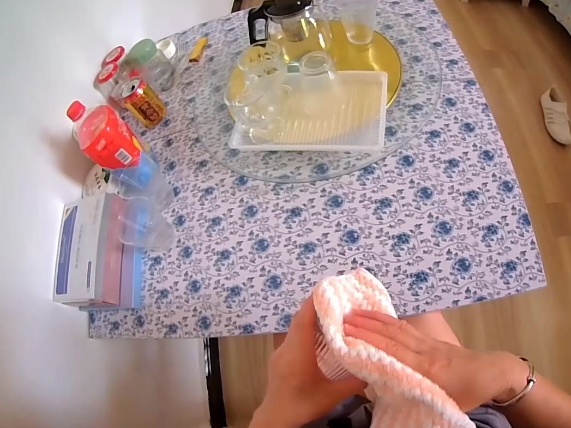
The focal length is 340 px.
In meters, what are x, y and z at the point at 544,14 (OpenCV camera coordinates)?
(1.473, -1.275, 1.292)

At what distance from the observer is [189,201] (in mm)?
581

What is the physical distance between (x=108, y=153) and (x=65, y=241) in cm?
18.5

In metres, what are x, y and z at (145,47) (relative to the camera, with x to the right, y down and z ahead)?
(-0.344, -0.388, 0.672)

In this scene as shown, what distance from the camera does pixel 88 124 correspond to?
51.9 cm

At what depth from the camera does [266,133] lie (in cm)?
53.7

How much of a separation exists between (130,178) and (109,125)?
11.1 cm

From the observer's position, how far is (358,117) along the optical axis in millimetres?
521

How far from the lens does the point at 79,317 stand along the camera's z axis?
1.802 ft

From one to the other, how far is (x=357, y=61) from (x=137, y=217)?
520mm

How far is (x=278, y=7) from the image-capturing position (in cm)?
50.6

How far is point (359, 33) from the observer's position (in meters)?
0.57

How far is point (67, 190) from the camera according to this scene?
569 mm

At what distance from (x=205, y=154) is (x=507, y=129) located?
3.892 feet

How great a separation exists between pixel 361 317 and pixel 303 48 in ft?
1.73

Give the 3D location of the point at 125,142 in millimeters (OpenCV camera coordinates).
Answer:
(-282, -124, 526)

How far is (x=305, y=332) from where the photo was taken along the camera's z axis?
11.02 inches

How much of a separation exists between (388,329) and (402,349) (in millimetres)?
28
